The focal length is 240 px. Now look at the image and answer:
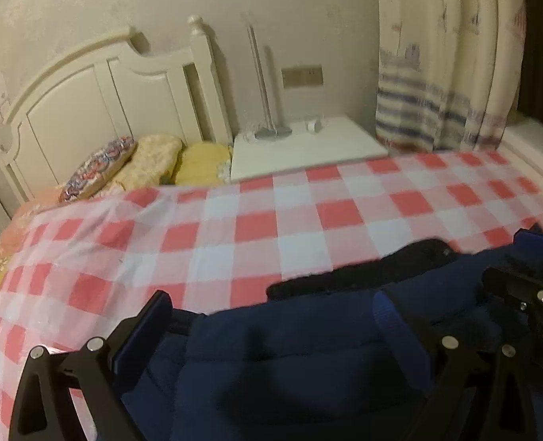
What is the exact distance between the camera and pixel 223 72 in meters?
0.863

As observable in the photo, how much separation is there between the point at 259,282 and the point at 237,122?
90.7cm

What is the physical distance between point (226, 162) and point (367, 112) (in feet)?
2.333

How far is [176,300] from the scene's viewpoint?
0.260 metres

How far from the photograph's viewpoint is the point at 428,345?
0.063 metres

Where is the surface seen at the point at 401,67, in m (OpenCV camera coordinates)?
(0.436, -0.517, 0.622)

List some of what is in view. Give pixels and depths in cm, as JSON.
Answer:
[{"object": "dark blue padded jacket", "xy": [313, 375], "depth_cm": 13.3}, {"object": "red-and-white checked bed cover", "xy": [257, 224], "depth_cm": 33.8}]

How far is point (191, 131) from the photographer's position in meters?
0.974

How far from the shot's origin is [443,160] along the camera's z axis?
0.394 m

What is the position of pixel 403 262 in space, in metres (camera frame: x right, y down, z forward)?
(0.138, 0.044, 0.228)

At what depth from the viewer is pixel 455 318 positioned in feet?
0.435

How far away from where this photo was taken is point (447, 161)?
0.390 m

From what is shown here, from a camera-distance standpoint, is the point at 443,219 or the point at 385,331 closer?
the point at 385,331

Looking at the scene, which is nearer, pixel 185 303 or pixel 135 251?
pixel 185 303

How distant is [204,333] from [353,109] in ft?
3.673

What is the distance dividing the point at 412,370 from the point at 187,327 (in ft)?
0.601

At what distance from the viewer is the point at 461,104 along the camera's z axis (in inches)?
18.89

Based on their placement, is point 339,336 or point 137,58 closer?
point 339,336
